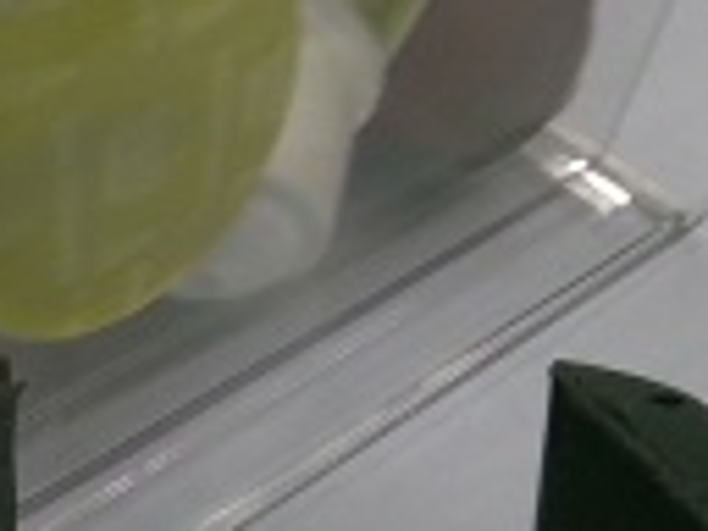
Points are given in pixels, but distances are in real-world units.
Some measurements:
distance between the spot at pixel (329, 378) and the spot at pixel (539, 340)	3.8 cm
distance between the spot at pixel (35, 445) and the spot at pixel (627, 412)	10.9 cm
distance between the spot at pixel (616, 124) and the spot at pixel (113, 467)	13.3 cm
